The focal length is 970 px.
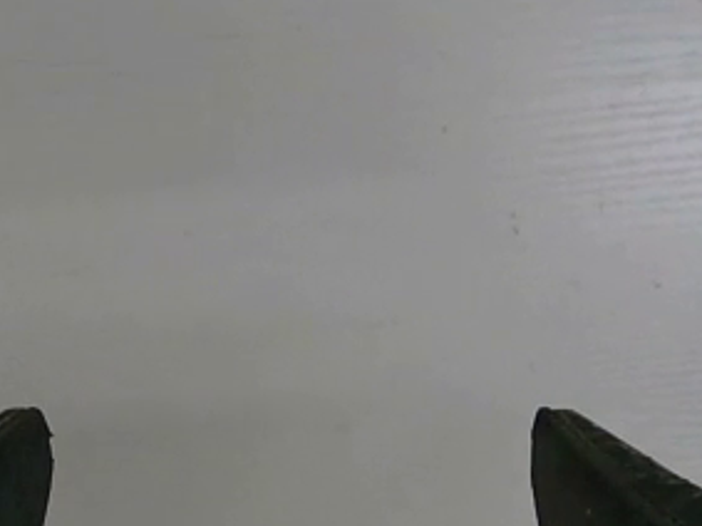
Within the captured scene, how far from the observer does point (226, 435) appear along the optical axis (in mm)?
309

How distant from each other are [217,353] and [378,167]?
0.255ft

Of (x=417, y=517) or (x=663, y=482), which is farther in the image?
(x=417, y=517)

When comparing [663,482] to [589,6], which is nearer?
[663,482]

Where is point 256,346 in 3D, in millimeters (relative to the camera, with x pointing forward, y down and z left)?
(307, 27, 30)

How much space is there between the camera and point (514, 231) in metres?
0.297

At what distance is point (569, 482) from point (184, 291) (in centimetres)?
20.3

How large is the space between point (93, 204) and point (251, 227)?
0.053 meters

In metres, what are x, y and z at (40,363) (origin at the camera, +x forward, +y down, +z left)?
(0.316, 0.033, 0.102)

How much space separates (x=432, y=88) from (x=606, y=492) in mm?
206

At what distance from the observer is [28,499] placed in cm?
13.7

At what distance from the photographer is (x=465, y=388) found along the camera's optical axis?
299 mm

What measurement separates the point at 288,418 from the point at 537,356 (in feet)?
0.261

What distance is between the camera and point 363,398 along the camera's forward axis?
0.303 m

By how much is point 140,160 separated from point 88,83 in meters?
0.030

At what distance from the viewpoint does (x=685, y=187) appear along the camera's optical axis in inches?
11.44

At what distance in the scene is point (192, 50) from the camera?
308mm

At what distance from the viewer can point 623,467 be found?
112 millimetres

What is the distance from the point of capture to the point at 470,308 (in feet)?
0.980

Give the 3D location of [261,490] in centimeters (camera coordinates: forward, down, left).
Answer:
(30.7, 7.3, 2.9)
